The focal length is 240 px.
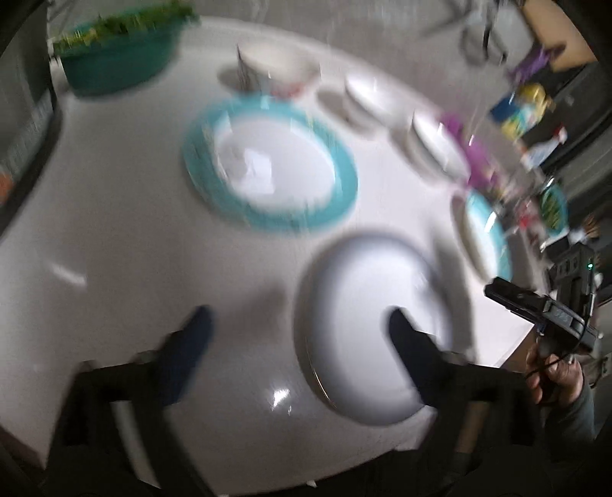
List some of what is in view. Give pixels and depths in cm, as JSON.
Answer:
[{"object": "teal-rimmed plate", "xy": [271, 168], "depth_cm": 23.0}, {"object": "large white plate", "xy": [367, 325], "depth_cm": 20.9}]

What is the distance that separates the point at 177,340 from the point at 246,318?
0.323 feet

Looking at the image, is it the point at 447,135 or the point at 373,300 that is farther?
the point at 447,135

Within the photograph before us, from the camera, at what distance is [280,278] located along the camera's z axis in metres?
0.192

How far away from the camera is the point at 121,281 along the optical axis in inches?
5.49

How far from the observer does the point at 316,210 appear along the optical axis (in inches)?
9.12

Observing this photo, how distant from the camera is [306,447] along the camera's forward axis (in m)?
0.145

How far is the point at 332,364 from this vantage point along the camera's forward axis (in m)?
0.182

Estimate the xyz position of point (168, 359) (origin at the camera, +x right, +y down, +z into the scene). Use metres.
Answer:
(-0.044, 0.037, 0.064)

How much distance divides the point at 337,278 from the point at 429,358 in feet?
0.481

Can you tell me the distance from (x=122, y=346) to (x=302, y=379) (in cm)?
13.9

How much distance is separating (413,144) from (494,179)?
1.039 feet

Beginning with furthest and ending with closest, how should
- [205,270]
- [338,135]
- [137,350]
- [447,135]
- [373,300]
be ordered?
[447,135] → [338,135] → [373,300] → [205,270] → [137,350]

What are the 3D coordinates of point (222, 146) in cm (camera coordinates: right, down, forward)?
(-7.8, -10.3, 21.7)

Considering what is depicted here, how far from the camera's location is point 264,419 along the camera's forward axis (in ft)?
0.473

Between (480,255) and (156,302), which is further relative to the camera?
(480,255)

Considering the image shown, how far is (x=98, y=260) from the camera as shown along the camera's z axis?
13.5cm

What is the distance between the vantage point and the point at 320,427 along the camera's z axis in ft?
0.512
